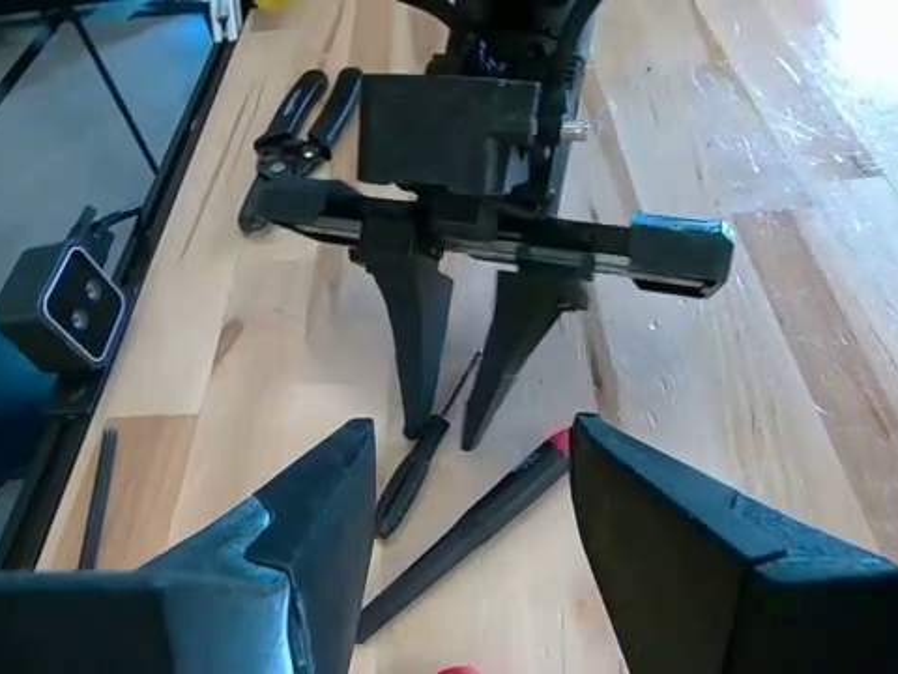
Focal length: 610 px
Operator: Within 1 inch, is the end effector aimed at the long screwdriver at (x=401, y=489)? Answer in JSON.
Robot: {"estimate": false}
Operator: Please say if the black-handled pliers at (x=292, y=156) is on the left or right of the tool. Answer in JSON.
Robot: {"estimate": "left"}
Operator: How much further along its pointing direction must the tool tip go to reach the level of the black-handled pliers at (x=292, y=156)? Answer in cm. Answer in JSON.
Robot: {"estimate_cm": 29.7}
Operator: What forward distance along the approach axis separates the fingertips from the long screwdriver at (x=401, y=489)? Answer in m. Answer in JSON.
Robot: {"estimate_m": 0.105}
